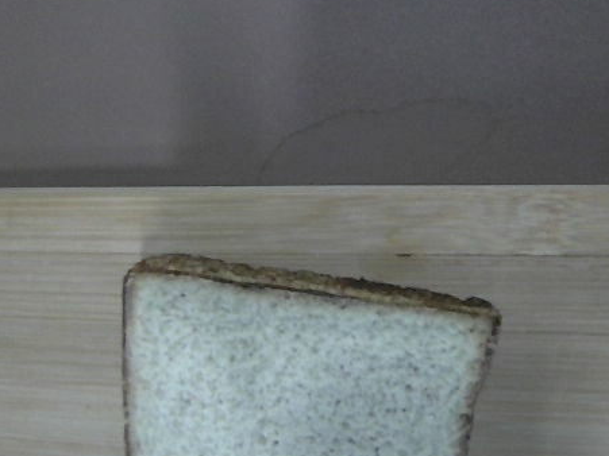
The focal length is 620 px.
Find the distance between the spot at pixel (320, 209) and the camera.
188 millimetres.
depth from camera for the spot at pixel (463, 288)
182 millimetres.
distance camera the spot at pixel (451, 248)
181 millimetres.
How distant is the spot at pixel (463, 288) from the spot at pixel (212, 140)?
95 millimetres.
